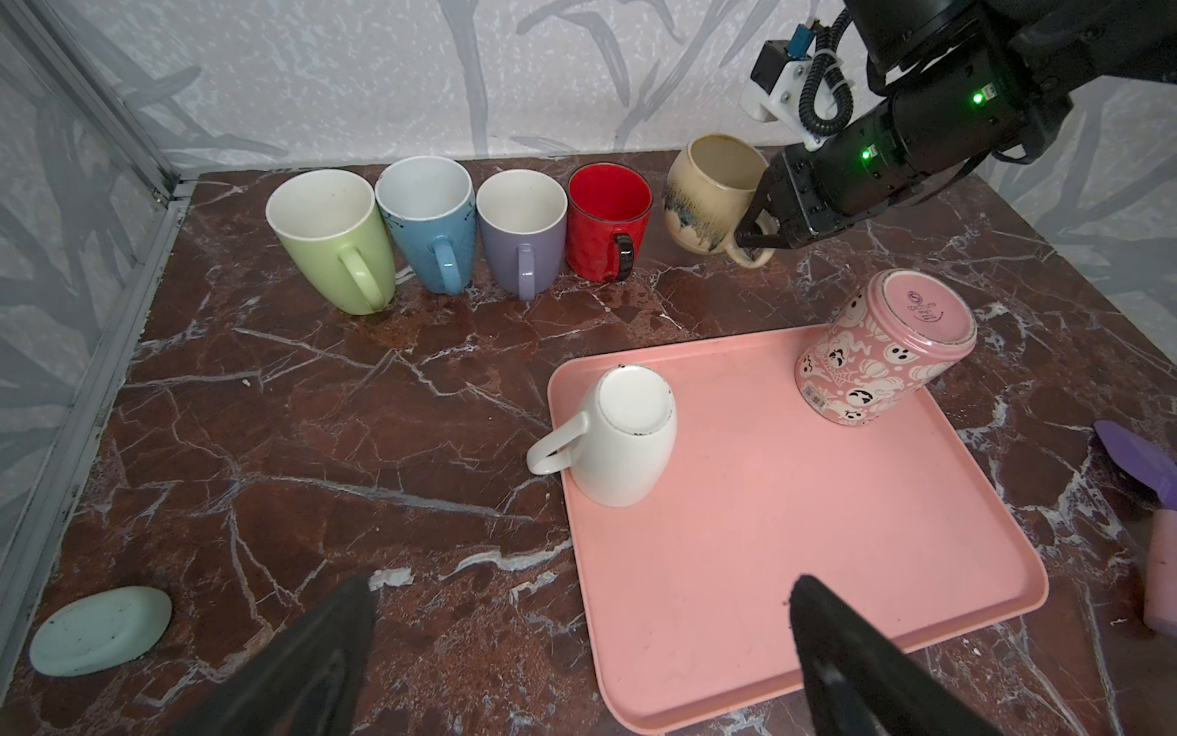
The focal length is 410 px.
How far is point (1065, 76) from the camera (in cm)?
19.8
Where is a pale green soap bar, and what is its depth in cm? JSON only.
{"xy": [100, 630], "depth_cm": 24.9}
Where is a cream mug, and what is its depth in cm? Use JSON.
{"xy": [708, 190], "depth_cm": 38.2}
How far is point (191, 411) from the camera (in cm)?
34.7
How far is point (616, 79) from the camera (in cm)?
55.4
